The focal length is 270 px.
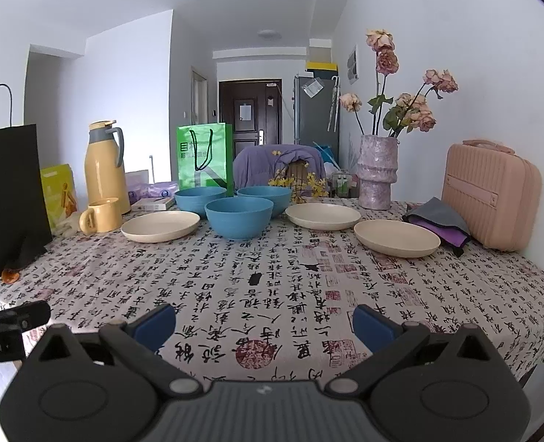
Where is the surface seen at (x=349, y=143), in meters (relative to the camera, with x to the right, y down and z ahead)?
(0.813, -0.829, 2.717)

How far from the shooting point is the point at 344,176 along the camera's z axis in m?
2.254

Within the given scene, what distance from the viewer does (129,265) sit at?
45.5 cm

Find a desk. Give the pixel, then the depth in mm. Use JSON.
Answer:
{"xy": [264, 271], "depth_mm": 448}

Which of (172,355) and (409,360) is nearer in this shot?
(409,360)

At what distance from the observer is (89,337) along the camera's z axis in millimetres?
71

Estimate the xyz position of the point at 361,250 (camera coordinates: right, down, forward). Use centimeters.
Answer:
(18.1, 5.9, 52.8)

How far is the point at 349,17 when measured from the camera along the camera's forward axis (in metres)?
2.176

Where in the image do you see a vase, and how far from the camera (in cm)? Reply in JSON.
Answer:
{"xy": [377, 177], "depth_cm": 81.0}

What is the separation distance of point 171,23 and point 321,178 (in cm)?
278.6

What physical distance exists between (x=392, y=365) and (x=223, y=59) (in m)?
5.407

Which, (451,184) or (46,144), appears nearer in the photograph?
(451,184)

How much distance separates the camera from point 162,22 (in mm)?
2462

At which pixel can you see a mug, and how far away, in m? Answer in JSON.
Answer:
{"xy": [101, 215], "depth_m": 0.622}

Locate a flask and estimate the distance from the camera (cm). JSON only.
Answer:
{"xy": [104, 165], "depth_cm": 71.8}

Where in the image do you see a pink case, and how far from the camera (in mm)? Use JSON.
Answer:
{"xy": [491, 194], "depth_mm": 483}

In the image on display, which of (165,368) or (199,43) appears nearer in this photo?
(165,368)

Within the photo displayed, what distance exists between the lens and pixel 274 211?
698 millimetres

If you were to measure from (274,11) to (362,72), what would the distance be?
1.742 metres

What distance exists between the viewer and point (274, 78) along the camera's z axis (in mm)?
4629

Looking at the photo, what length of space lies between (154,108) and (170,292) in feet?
10.091

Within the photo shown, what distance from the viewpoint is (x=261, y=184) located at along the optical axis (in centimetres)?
151.8
